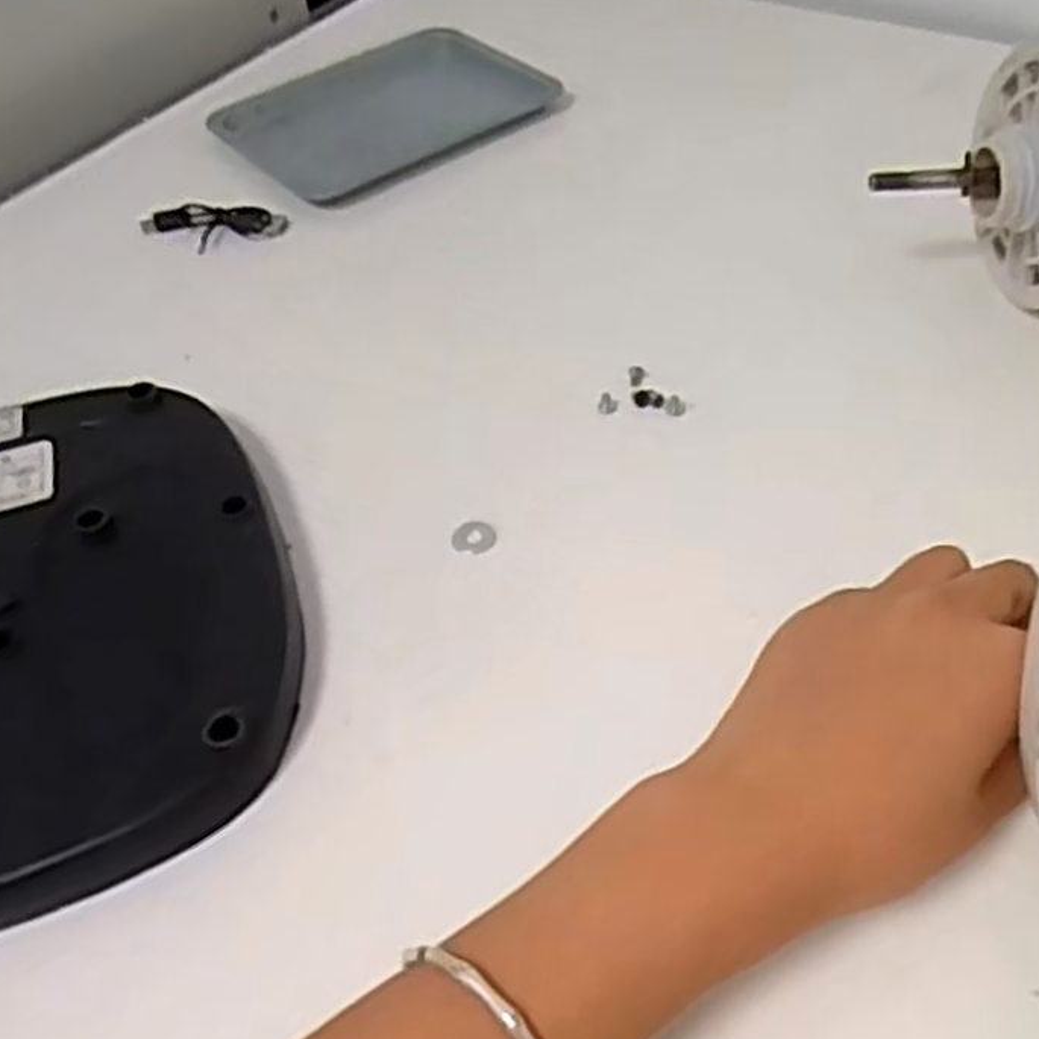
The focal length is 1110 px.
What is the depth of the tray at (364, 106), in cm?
62.7
